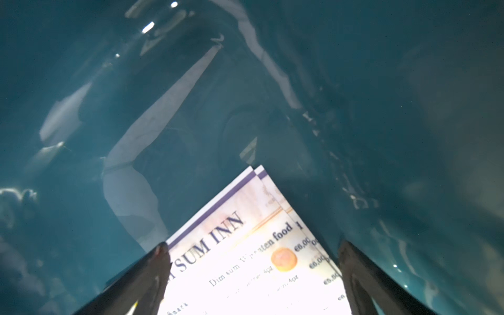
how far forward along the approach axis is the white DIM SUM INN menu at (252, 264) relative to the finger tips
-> 0.9 centimeters.
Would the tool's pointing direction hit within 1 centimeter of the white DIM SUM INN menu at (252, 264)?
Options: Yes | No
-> No
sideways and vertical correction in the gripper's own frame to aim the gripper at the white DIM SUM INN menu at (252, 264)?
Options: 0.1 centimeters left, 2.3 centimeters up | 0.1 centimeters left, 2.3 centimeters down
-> 0.1 centimeters left, 2.3 centimeters down
